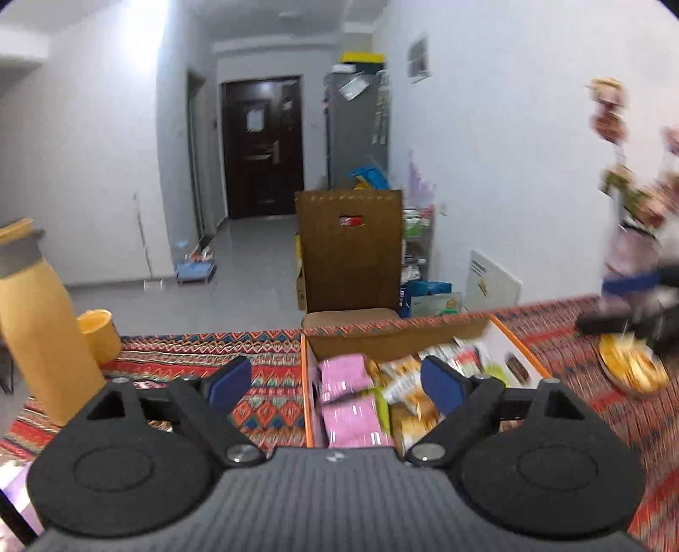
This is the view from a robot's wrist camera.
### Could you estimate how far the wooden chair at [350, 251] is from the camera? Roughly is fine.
4 ft

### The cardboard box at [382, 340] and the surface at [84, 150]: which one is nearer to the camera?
the cardboard box at [382, 340]

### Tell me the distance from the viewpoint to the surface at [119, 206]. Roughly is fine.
7 ft

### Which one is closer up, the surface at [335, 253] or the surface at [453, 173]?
the surface at [335, 253]

